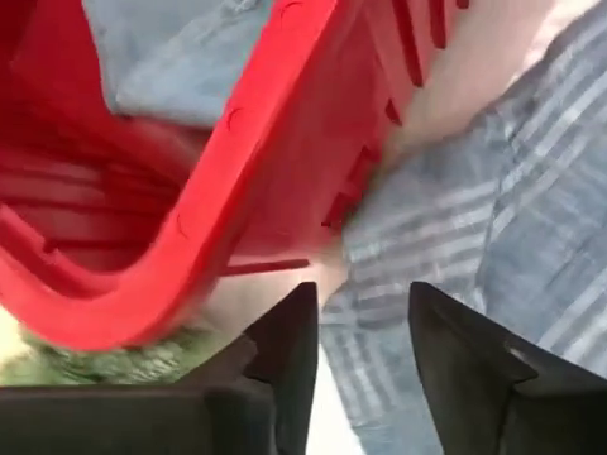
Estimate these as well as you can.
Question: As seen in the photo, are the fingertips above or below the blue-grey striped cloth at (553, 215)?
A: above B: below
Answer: B

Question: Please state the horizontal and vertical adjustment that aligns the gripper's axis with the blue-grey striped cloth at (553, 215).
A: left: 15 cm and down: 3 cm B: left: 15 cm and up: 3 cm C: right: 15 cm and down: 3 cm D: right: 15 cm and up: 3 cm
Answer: C

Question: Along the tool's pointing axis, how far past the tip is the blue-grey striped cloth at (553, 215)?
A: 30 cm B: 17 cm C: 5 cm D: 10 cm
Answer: B

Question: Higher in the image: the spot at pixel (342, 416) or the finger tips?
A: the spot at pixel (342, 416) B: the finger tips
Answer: B

